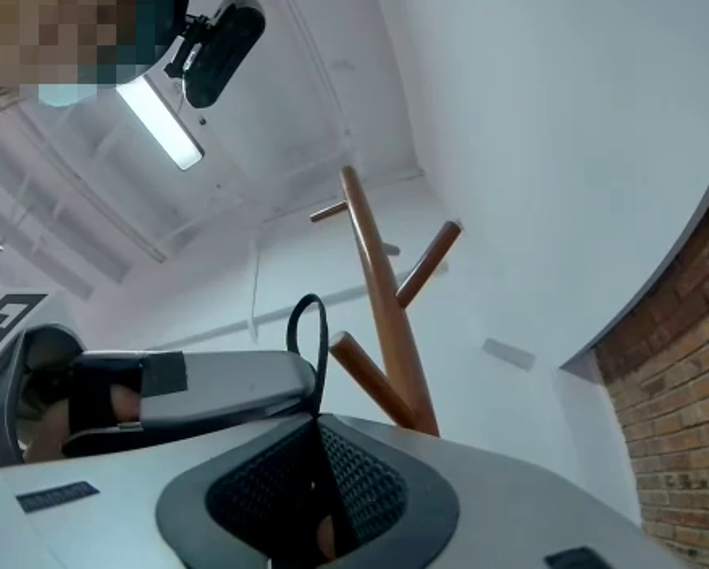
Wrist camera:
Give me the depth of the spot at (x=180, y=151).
about 46.4 in
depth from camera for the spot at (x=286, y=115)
about 60.3 in
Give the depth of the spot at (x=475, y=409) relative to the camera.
about 33.6 in
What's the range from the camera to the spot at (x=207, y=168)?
about 68.4 in
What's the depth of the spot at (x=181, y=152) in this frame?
about 46.8 in
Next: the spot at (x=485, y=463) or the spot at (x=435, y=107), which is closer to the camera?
the spot at (x=485, y=463)
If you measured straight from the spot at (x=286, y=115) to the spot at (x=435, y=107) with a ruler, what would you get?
about 41.2 in
